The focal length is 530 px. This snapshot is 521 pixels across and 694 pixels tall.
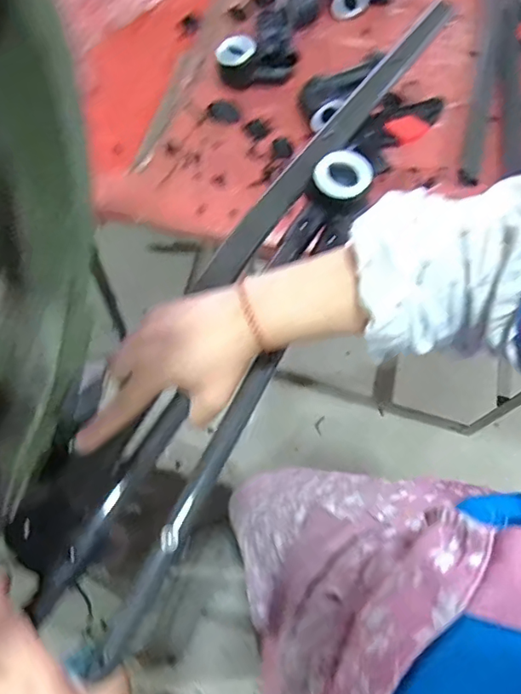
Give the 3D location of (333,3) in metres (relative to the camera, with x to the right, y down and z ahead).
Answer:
(0.115, -0.542, 0.831)

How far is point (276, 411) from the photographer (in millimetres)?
1396

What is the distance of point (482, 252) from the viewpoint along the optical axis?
0.306 metres

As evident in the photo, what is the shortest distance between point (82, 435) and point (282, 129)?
54.9cm

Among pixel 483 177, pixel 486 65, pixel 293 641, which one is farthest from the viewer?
pixel 486 65

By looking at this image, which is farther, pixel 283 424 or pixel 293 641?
pixel 283 424

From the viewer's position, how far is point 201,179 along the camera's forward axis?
708 millimetres

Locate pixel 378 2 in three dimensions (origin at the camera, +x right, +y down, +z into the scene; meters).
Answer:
(0.190, -0.556, 0.850)

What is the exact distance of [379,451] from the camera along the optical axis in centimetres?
139.9

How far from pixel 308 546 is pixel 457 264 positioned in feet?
1.312

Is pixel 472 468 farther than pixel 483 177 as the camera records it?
Yes

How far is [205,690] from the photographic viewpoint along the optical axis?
3.785ft

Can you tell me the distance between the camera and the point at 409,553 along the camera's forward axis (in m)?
0.267

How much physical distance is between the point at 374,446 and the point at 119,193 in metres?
0.977

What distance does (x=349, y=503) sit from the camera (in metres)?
0.599

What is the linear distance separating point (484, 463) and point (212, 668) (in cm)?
82.2

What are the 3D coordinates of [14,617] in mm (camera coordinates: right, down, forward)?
(-146, 160, 311)

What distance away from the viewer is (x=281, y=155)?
2.409ft

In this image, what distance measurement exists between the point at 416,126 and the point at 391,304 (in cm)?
32.3

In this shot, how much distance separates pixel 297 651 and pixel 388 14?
2.995 ft

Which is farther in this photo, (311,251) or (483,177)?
(483,177)

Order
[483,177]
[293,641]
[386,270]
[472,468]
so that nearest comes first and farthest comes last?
[386,270] < [293,641] < [483,177] < [472,468]

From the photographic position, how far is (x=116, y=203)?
69.2 centimetres
